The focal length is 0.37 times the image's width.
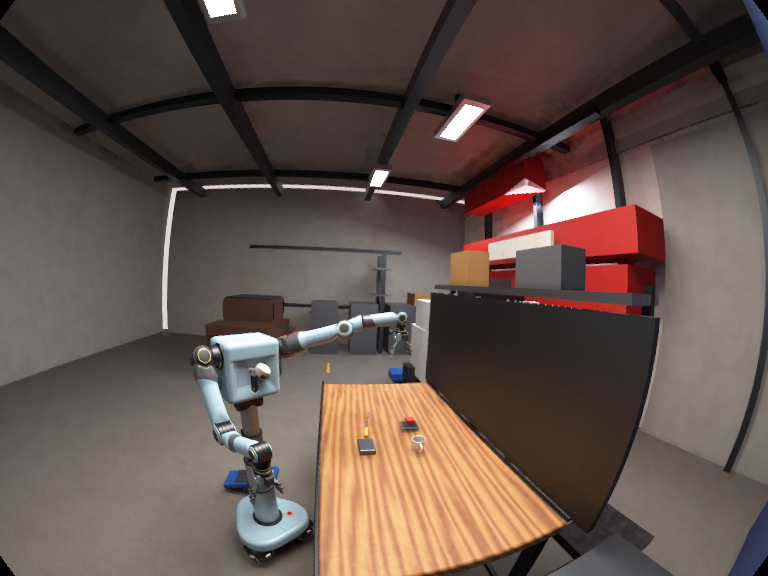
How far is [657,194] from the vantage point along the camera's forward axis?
7.598ft

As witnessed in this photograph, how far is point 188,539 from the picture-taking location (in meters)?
1.017

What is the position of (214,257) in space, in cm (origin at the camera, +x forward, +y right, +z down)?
(713.1, -491.0, -88.4)

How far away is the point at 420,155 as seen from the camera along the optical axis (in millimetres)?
5466

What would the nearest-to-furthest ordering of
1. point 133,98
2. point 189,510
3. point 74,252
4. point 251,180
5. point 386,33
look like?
point 189,510 < point 386,33 < point 133,98 < point 74,252 < point 251,180

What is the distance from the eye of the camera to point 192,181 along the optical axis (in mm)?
5994

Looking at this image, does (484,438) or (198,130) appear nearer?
(484,438)

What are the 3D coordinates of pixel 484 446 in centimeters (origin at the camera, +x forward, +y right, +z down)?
(138.2, 58.0, 91.5)

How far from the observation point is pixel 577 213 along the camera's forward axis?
12.893 feet

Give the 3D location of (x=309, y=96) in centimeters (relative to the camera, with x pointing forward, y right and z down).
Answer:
(310.3, -100.3, -257.9)

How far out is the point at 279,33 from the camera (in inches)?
81.30

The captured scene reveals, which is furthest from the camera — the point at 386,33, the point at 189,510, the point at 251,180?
the point at 251,180

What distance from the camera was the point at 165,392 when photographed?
10.327 ft

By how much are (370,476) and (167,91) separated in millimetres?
5152

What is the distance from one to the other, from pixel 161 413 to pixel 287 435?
1.760 m

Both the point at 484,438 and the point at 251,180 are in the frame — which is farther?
the point at 251,180

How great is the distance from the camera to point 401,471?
1.177 m

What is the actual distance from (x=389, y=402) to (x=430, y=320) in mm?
887

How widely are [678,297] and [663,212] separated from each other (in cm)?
108.0

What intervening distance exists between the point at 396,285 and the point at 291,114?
5398mm

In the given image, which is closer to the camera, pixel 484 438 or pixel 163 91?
pixel 484 438

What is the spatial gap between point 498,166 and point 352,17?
11.962 ft

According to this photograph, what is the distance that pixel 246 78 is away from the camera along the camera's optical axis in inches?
109.61
